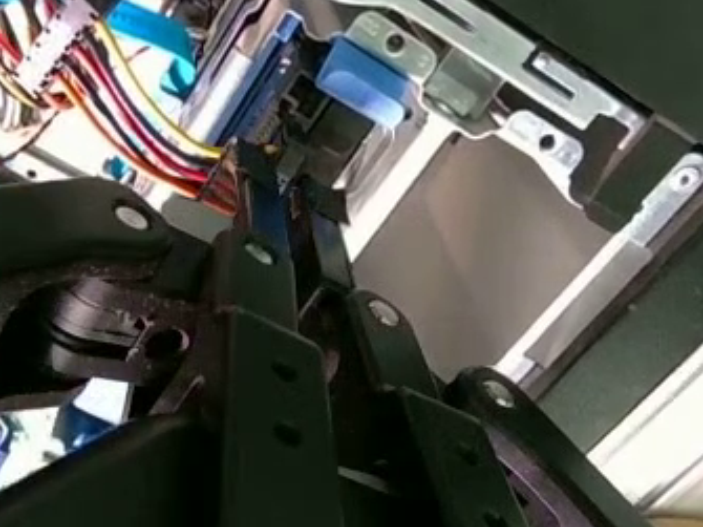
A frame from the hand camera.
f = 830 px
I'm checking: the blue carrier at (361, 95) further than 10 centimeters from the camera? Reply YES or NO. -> YES.
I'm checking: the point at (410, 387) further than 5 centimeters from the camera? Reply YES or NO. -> YES.
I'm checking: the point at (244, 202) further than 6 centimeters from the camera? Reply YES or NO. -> YES.
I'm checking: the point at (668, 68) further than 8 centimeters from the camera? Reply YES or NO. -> YES.
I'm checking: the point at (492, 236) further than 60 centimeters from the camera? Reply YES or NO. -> NO.
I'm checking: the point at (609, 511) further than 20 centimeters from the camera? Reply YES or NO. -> NO.
